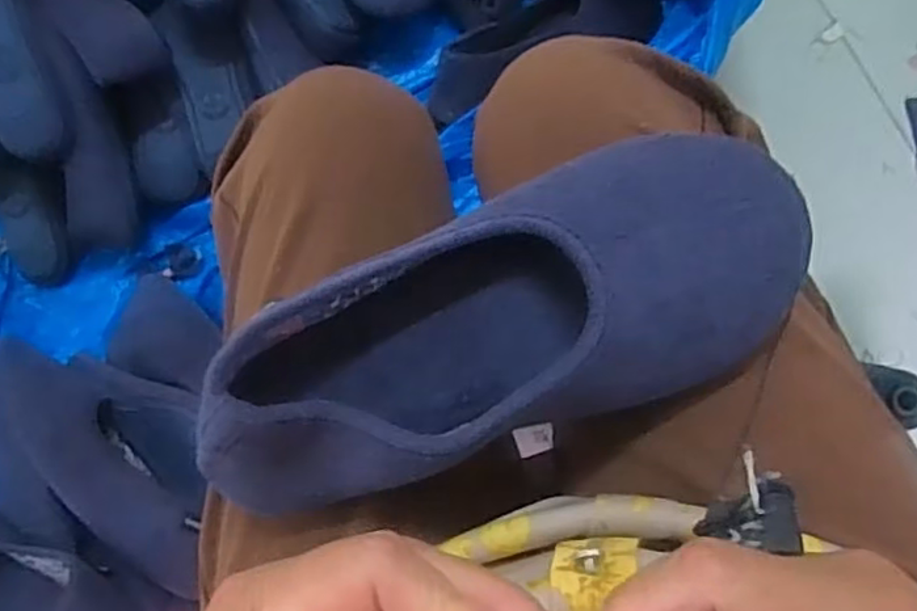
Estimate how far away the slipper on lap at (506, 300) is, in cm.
29.8
